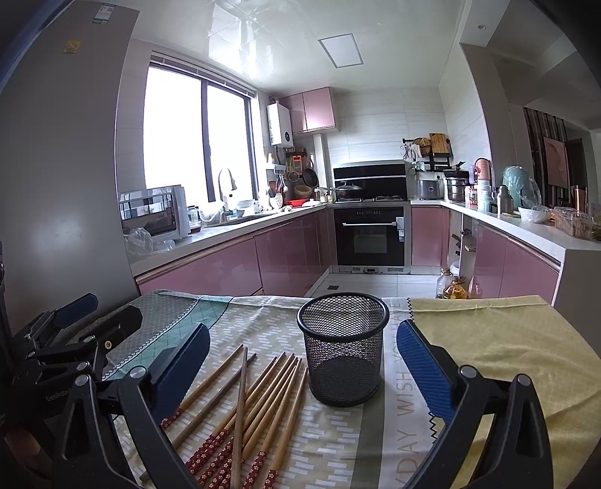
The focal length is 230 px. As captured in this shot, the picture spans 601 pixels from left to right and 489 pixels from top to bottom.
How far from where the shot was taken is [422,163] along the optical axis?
90.06 inches

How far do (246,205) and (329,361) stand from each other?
6.425ft

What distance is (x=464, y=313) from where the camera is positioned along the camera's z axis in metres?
0.310

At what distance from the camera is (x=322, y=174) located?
2.794m

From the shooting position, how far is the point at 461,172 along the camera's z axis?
5.002 feet

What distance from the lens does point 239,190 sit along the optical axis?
2206 mm

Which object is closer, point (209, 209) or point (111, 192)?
point (111, 192)

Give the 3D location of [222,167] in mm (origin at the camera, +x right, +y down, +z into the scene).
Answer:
(-736, -860, 1932)

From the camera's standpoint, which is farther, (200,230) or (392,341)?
(200,230)

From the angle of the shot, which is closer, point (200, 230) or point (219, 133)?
point (200, 230)

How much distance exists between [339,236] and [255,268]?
1.397 m

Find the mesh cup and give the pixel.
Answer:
[343, 361]

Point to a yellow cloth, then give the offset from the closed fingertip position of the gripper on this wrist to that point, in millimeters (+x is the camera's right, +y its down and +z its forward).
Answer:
(488, 339), offset (267, 77, 107)

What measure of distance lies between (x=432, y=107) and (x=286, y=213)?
2.382 metres

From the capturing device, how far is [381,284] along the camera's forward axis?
2.167 meters

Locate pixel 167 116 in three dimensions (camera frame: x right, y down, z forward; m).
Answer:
(-0.986, -1.057, 1.232)

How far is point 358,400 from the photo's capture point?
20.3cm

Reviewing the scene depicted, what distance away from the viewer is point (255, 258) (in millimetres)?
1262

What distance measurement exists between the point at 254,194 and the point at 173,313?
2.190 metres
